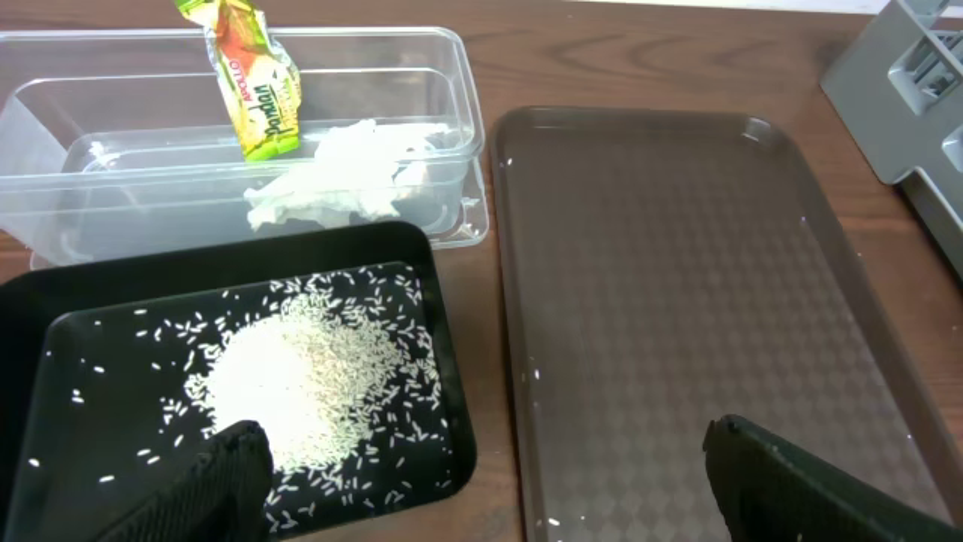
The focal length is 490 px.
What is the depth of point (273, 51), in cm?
35.1
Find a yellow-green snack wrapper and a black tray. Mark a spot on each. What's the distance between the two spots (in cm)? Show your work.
Yellow-green snack wrapper: pixel (259, 77), depth ≈ 36.2 cm
Black tray: pixel (68, 318), depth ≈ 32.9 cm
Offset in the image plane ≈ 21.1 cm
Depth offset = 36.2 − 32.9 = 3.3 cm
Straight-line distance = √(offset in the image plane² + depth offset²) = √(21.1² + 3.3²) = 21.4 cm
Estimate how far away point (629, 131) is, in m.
0.475
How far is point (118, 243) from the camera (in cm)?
33.0
